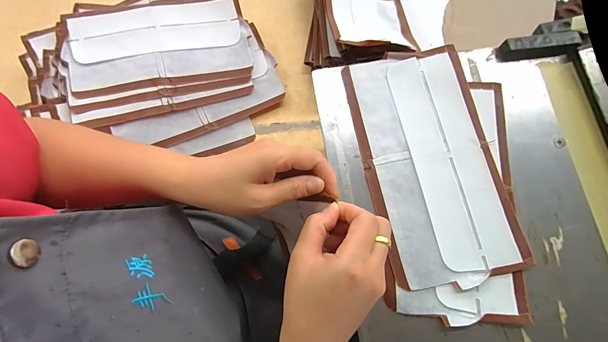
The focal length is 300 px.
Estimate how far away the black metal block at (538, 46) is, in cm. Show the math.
Edge pixels: (494, 51), (582, 41)
True size ≈ 9.4 cm
Size in pixels = √((582 − 494)² + (51 − 41)²) = 89 px
Depth = focal length × true size / size in pixels = 300 × 9.4 / 89 = 31.7 cm
